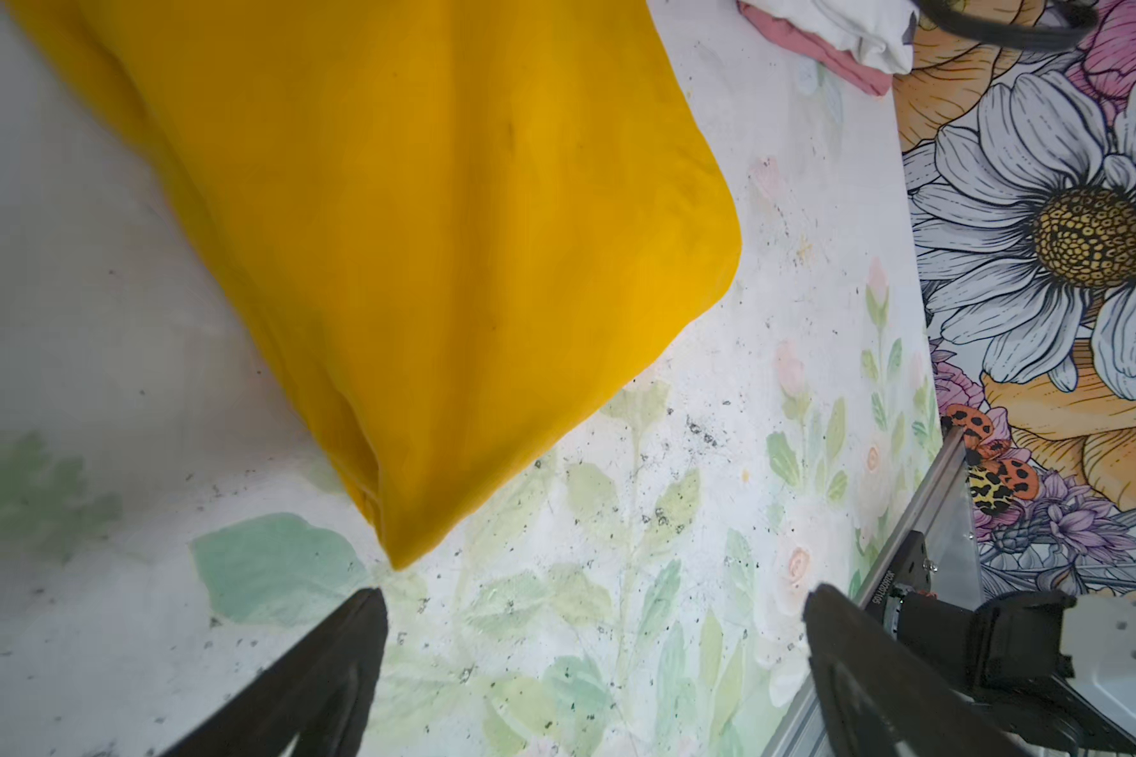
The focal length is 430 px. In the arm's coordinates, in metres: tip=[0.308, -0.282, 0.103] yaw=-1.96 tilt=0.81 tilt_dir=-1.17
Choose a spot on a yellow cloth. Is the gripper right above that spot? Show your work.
Yellow cloth: pixel (441, 174)
Going straight down, the gripper lands at: (455, 526)
Error right in the picture ≈ -0.019 m
Error up in the picture ≈ 0.111 m
Picture right, in the arm's axes = (cos(yaw), sin(yaw)) = (cos(-1.96), sin(-1.96)) = (-0.379, -0.925)
Picture up, in the arm's axes = (-sin(yaw), cos(yaw)) = (0.925, -0.379)
Move = error right × picture right + error up × picture up = -0.019 × (-0.379, -0.925) + 0.111 × (0.925, -0.379) = (0.110, -0.024) m
Target = tip + move = (0.308, -0.282) + (0.110, -0.024) = (0.418, -0.306) m
Distance to move = √(0.110² + (-0.024)²) = 0.113 m
Lined up (within 0.02 m)? 0.113 ≥ 0.02, so no
